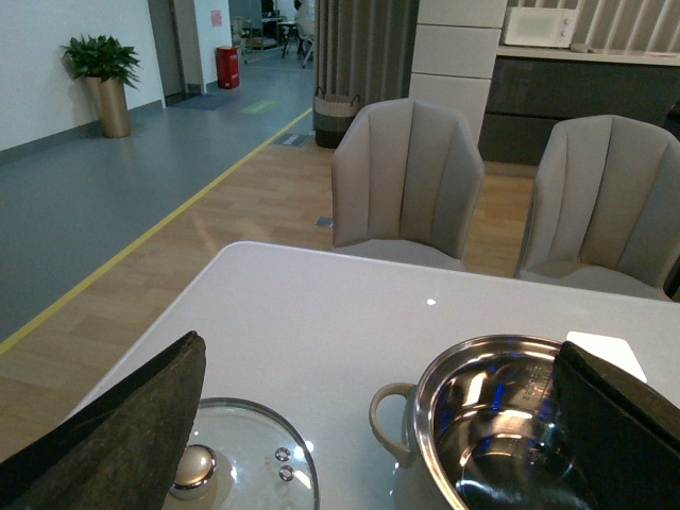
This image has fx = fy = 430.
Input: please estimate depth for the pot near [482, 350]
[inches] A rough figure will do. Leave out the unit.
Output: 17
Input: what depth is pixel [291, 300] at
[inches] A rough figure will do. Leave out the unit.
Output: 28
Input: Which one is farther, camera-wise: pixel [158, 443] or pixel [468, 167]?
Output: pixel [468, 167]
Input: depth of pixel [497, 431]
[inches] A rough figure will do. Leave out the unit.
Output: 17
